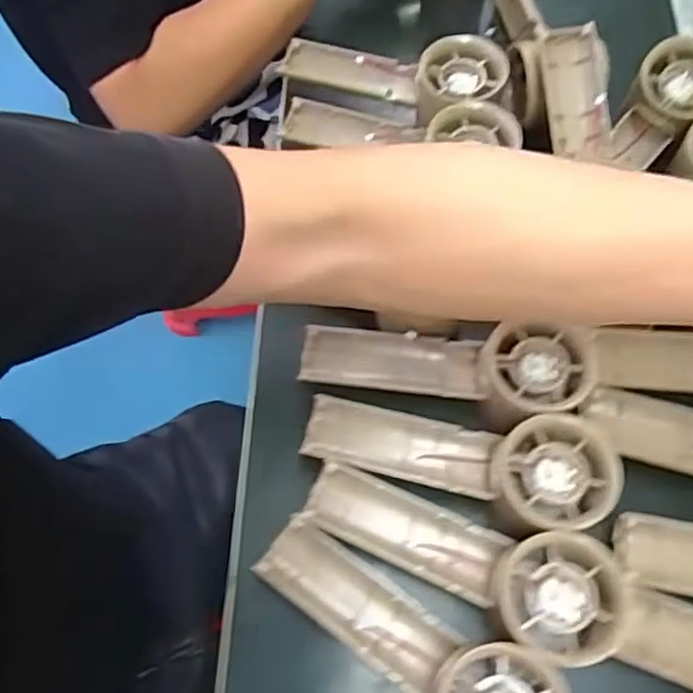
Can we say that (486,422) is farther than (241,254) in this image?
Yes

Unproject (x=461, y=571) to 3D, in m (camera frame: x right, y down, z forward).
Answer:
(0.057, 0.112, 0.319)

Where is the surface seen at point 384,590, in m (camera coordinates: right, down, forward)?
(0.019, 0.122, 0.320)

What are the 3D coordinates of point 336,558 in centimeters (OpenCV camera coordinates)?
(-0.5, 10.9, 32.9)

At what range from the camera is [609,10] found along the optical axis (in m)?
0.699

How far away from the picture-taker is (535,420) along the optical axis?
0.329m

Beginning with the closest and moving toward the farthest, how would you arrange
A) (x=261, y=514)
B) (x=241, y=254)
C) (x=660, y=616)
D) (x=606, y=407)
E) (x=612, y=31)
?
(x=241, y=254), (x=660, y=616), (x=606, y=407), (x=261, y=514), (x=612, y=31)

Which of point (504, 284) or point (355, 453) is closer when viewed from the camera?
point (504, 284)

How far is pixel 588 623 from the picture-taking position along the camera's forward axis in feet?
0.967

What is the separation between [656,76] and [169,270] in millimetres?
356

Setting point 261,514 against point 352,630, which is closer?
point 352,630

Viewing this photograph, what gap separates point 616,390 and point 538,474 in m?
0.073

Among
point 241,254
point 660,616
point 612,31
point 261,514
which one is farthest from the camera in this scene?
point 612,31

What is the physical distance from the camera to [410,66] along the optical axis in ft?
1.487

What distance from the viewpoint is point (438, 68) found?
43.5cm

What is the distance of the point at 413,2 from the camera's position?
0.565 m

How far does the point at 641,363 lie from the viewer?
1.199 ft

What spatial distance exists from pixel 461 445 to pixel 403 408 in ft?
0.121

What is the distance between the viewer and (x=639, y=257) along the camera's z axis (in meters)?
0.231

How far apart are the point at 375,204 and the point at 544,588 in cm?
19.8

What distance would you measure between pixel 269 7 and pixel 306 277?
0.321 meters

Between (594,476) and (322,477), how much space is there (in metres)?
0.139

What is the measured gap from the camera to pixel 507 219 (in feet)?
0.766
